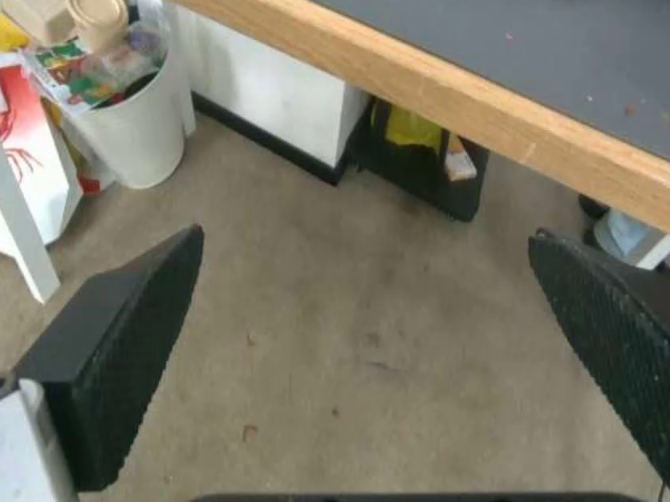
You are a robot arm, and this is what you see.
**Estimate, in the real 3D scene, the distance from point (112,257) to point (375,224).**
0.747 meters

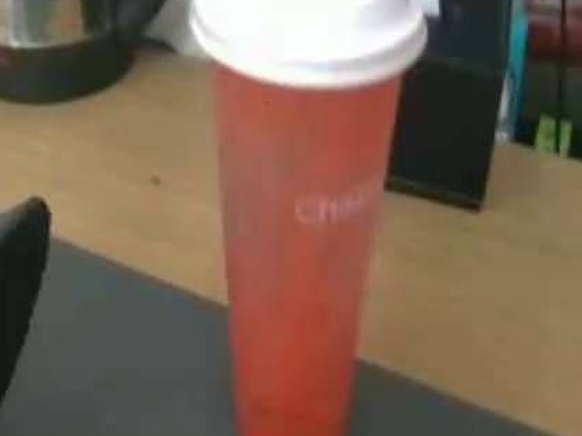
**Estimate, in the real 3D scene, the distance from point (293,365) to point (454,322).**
0.165 meters

